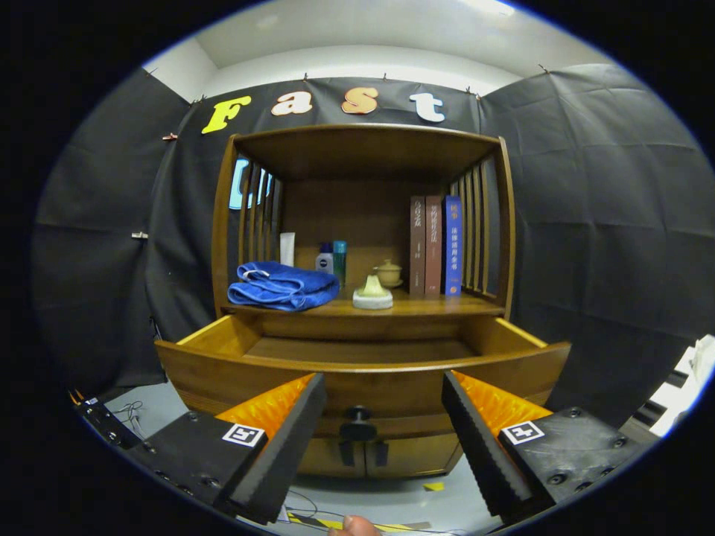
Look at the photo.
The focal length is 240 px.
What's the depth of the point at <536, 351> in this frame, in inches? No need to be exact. Roughly 7 inches.
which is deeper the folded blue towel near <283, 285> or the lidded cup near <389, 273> The lidded cup lies farther out.
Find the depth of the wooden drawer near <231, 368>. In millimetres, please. Its depth is about 195 millimetres.
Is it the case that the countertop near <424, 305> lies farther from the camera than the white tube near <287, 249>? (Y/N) N
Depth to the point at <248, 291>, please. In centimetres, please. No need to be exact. Looks like 41 centimetres.
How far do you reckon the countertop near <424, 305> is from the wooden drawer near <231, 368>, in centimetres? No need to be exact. Roughly 36 centimetres in a straight line.
